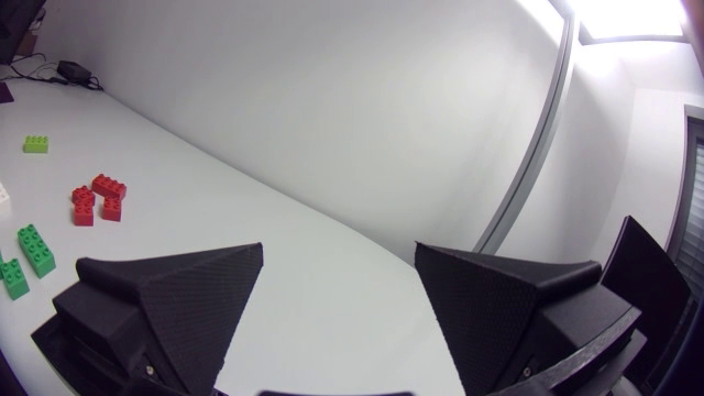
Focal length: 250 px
what depth is point [438, 228] at
Use cm. Answer in JSON.
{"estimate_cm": 86}
how much deeper in the frame is point [371, 234] than point [470, 281]
Use cm. Answer in JSON.
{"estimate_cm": 78}
Tell me how far it is between point [229, 50] and point [371, 234]. Use cm. Answer in JSON.
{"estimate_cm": 79}
Tell me how far into the scene point [485, 241] sits, measured from the camera. Use cm. Answer in JSON.
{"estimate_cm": 63}
Depth of point [245, 120] from the viewer? Use cm. Answer in JSON.
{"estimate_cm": 73}
I want to know how far point [229, 50] is from the camera. Use cm. Answer in JSON.
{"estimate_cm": 66}
Give me the depth of point [333, 210]. Use cm. Answer in JSON.
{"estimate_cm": 82}
How far is point [245, 120] to point [470, 281]? Use cm. Answer in JSON.
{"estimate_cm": 78}
